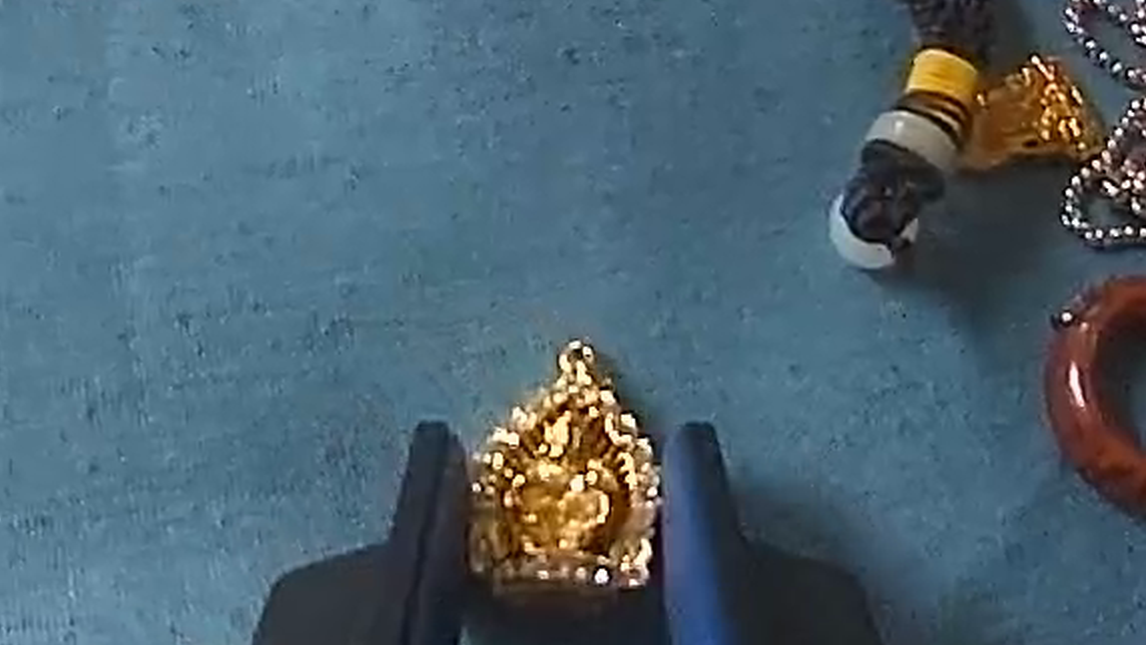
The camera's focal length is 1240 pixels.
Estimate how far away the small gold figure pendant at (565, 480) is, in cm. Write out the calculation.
True size: about 2.7 cm
Edges: (562, 599), (569, 342)
Apparent size = sqrt((569 - 562)^2 + (599 - 342)^2) = 257 px
Depth = focal length * true size / apparent size = 1240 * 2.7 / 257 = 13.0 cm
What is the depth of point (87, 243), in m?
0.13
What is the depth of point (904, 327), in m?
0.14
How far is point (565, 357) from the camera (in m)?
0.13
